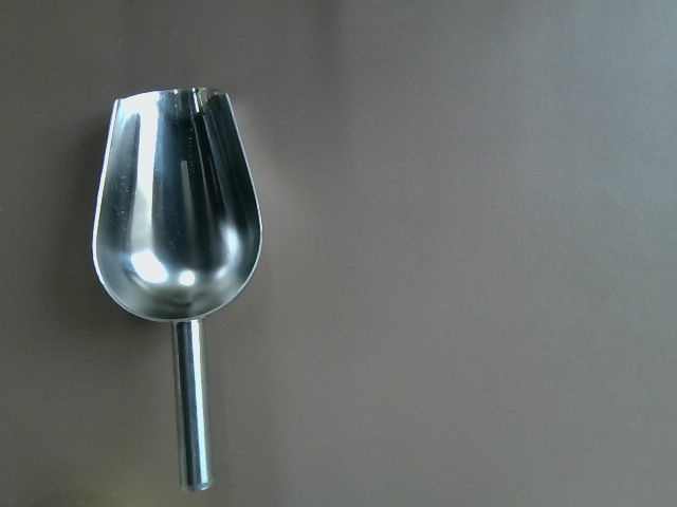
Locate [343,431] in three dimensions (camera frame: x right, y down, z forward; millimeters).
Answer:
(2, 120, 327)

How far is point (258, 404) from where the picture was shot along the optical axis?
12.82 inches

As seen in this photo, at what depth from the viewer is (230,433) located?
0.33 metres

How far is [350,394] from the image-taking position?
0.33m

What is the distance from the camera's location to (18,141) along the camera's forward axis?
1.028 ft

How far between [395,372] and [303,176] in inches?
5.62

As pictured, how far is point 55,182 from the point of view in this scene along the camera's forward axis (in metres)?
0.32

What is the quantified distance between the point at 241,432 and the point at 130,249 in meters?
0.14

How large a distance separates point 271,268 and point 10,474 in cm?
22.3

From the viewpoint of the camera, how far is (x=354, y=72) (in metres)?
0.31

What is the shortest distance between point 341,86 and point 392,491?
271 millimetres

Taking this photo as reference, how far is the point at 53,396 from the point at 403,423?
233mm

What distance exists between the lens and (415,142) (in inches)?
12.48

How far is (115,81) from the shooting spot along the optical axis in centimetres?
31.2

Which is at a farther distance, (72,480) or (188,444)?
(72,480)

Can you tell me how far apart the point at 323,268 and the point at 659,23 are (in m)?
0.27

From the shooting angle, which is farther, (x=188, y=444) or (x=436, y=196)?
(x=436, y=196)

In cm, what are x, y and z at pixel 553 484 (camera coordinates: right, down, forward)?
(14.5, 15.8, 33.1)

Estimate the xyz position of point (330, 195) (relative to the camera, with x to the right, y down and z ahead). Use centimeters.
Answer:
(-0.6, -3.7, 31.8)

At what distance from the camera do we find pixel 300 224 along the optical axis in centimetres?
31.9
